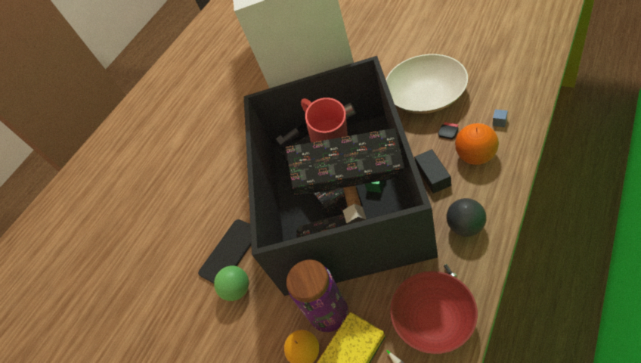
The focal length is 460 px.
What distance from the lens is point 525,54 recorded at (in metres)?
1.104

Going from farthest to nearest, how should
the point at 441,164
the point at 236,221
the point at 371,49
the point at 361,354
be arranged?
the point at 371,49 > the point at 236,221 > the point at 441,164 > the point at 361,354

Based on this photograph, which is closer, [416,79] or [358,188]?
[358,188]

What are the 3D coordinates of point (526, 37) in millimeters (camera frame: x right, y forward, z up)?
(505, 1137, 353)

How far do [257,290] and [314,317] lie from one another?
18.9cm

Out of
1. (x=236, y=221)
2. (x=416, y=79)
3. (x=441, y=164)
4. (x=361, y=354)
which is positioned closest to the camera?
(x=361, y=354)

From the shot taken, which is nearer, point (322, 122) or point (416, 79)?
point (322, 122)

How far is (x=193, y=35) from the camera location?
154.3cm

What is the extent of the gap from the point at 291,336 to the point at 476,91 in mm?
687

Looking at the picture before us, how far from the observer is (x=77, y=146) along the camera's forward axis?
191.0 centimetres

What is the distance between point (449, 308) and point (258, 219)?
0.364 meters

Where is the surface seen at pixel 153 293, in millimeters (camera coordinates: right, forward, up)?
(-350, 972, -236)

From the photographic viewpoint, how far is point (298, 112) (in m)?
1.056

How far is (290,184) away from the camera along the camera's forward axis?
1.049 meters

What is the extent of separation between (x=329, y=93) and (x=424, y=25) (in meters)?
0.425

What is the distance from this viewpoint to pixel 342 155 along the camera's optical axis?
31.91 inches

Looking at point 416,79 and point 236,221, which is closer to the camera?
point 236,221

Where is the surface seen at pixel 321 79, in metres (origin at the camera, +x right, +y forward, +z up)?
(0.002, 0.992, 0.219)

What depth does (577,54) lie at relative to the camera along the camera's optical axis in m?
1.939

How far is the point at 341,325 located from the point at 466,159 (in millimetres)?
409

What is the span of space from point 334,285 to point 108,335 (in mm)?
511

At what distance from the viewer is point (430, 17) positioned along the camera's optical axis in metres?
1.279

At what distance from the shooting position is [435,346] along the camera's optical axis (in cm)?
75.3
